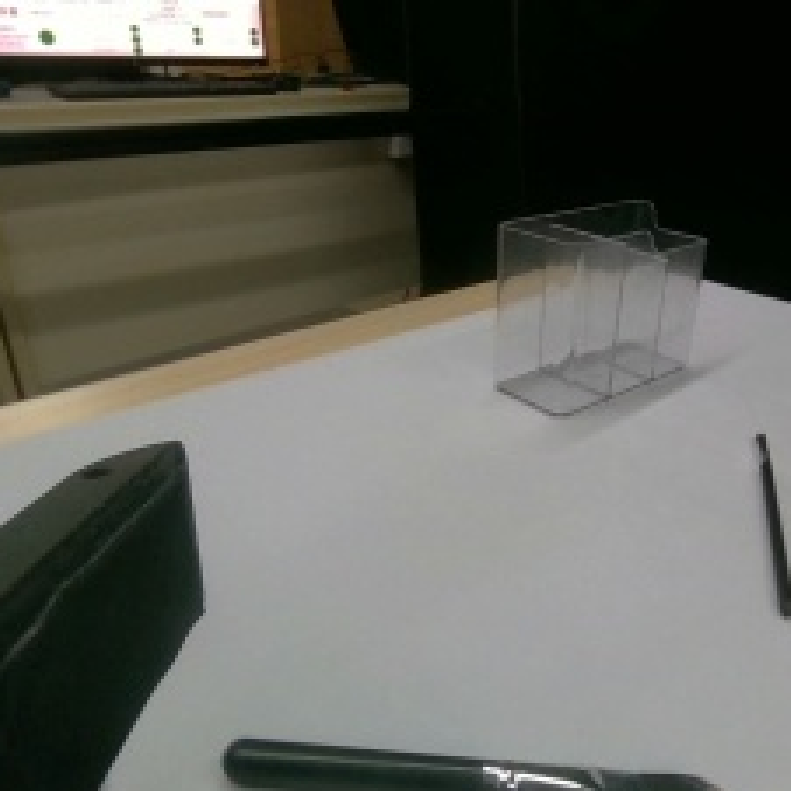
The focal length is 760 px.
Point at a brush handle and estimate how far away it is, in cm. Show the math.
Position in the image: (288, 764)
Opposite edges: (225, 760), (479, 782)
Apparent size = √((479 − 225)² + (782 − 760)²) = 255 px
Physical size ≈ 7.2 cm
Distance = focal length × physical size / apparent size = 760 × 7.2 / 255 = 21.5 cm
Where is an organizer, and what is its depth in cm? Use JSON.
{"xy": [596, 271], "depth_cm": 40.4}
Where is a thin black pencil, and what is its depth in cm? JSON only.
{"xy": [768, 467], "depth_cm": 38.1}
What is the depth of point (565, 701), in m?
0.249
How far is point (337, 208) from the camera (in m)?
1.778
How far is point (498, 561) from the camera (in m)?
0.314
